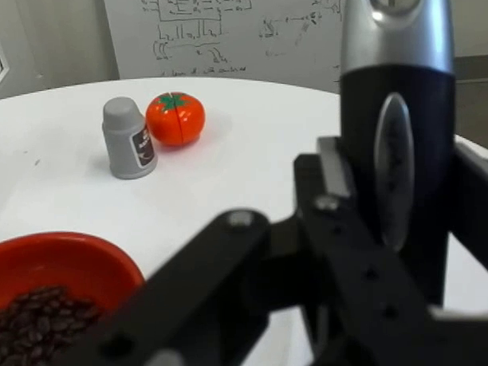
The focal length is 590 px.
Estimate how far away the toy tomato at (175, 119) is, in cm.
60.1
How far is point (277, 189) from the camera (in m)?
0.536
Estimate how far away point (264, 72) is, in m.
2.164
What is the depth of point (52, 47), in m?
2.025
